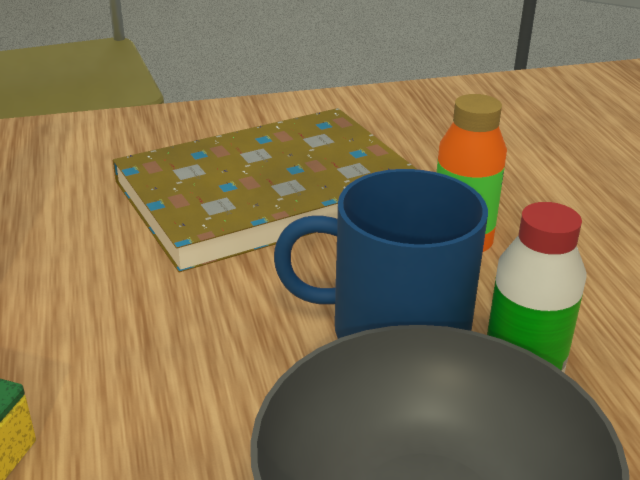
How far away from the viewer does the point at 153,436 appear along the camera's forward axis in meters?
0.45

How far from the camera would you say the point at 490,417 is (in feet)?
1.47

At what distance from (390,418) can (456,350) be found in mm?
50

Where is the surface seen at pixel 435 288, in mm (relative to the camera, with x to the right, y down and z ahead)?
(62, 26, 465)

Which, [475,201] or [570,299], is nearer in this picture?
[570,299]

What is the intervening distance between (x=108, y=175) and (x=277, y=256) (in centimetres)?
23.7

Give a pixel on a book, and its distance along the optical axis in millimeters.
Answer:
(248, 183), 634 millimeters

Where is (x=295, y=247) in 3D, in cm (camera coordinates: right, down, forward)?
(-1.7, 0.5, 60.1)

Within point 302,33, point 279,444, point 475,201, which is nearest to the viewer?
point 279,444

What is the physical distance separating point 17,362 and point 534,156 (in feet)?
1.44

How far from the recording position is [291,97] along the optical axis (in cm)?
80.7

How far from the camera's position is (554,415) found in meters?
0.43

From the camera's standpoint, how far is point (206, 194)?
24.41 inches

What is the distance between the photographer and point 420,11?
3.70m

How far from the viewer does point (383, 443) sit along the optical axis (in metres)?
0.45

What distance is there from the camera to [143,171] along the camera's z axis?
0.65 meters

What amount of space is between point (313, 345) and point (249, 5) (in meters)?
3.41

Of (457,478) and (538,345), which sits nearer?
(457,478)
